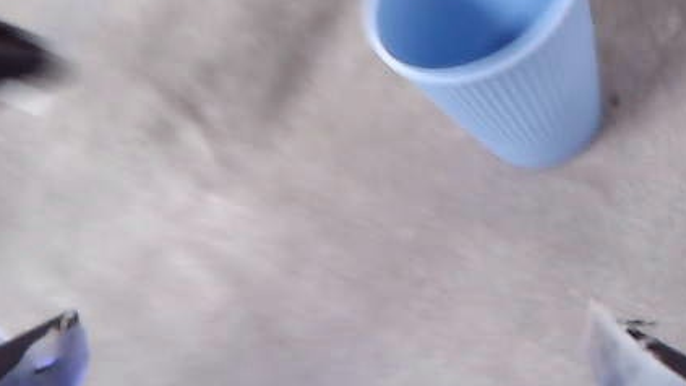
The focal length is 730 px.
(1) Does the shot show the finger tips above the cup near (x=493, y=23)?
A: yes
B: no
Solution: B
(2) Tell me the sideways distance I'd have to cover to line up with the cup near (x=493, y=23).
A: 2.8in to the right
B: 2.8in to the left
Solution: A
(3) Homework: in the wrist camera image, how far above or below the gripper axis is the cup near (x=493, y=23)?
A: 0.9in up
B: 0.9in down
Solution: A
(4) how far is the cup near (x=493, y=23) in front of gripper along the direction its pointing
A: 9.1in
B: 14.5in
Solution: A
